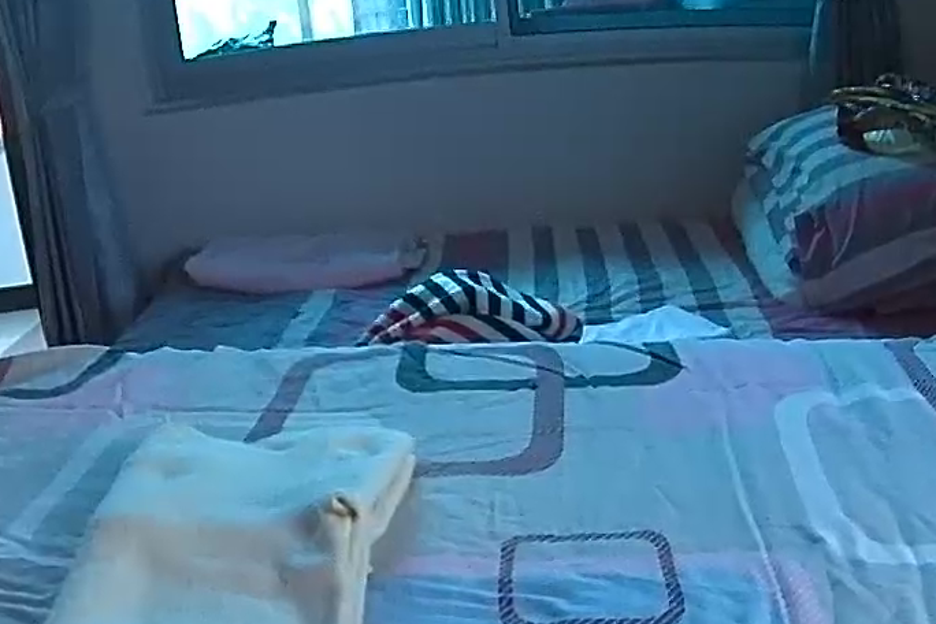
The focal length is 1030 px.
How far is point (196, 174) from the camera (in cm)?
240.7
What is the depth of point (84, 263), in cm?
240.7
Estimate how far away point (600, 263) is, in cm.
205.4
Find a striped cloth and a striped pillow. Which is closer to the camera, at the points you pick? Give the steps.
Striped cloth: pixel (453, 307), depth ≈ 141.1 cm
Striped pillow: pixel (840, 226), depth ≈ 164.7 cm
Compare the depths: 141.1 < 164.7
Answer: striped cloth
